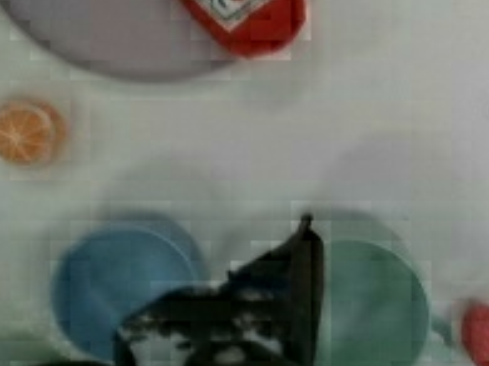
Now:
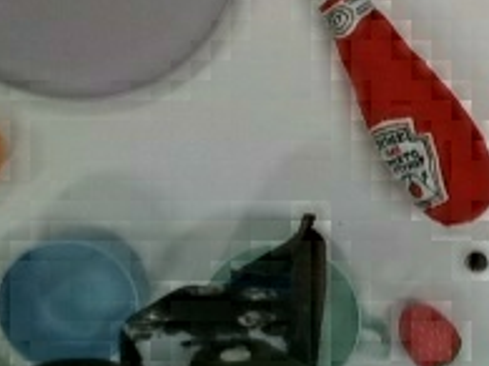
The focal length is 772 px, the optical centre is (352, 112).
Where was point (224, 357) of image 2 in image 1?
on the gripper
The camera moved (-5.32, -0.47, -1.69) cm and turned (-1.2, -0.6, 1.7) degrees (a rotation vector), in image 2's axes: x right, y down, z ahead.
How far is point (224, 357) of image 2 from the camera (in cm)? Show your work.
Match in image 1: it moves with the camera, so can't triangulate
Estimated depth ≈ 10.1 cm
